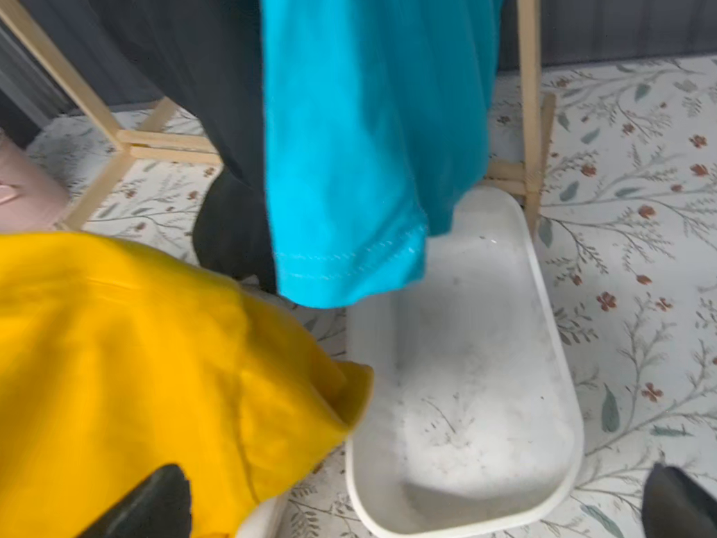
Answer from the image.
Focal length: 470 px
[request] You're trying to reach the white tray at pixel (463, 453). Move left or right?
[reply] right
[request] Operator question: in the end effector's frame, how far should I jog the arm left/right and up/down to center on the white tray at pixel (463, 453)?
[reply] 3.0 cm to the right and 22.1 cm down
